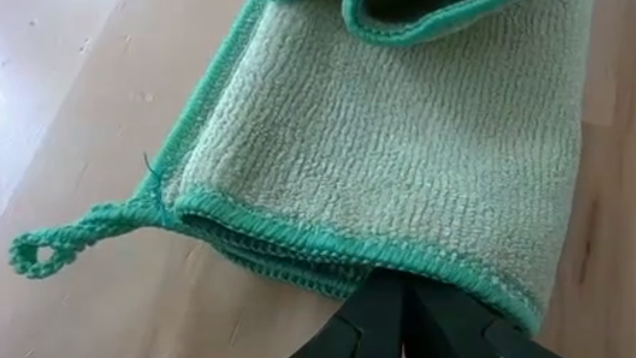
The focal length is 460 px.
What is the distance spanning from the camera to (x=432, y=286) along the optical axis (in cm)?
8.5

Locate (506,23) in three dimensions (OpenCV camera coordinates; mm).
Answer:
(48, -40, 115)

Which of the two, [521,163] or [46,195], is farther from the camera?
[46,195]

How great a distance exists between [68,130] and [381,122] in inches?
3.55

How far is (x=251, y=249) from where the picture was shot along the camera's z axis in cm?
10.5

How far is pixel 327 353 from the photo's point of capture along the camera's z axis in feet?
0.202

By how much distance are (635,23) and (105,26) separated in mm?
167

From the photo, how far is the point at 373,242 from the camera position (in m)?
0.092

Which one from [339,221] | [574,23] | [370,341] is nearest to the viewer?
[370,341]

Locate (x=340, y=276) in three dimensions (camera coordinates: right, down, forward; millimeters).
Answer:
(5, 22, 102)

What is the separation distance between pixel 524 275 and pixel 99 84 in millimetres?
128

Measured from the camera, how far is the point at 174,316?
0.377ft

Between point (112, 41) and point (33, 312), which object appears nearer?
point (33, 312)

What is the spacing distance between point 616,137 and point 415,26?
0.228 ft

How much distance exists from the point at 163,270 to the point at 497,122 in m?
0.091

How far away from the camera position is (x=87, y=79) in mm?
144

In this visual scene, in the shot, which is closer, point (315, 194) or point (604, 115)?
point (315, 194)

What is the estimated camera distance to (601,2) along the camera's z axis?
0.467 ft

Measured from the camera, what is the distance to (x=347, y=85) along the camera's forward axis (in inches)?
4.33

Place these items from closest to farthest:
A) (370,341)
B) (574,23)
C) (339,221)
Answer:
1. (370,341)
2. (339,221)
3. (574,23)

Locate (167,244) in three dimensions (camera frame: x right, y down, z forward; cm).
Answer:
(-3.8, 1.7, 12.2)

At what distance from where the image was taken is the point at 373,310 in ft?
0.245

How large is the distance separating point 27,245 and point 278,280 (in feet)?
0.193
